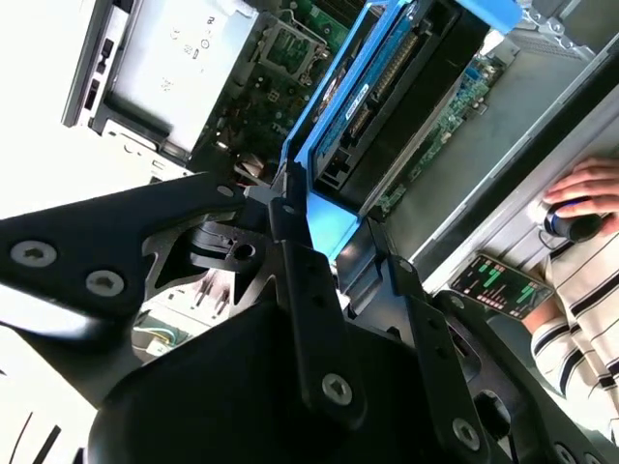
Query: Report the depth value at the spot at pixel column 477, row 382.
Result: 10.3 cm
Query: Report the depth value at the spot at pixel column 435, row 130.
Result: 46.0 cm
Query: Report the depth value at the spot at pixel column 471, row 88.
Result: 43.9 cm
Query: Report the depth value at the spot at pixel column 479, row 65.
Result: 42.6 cm
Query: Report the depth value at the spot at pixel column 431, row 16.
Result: 12.2 cm
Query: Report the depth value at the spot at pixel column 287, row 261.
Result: 8.9 cm
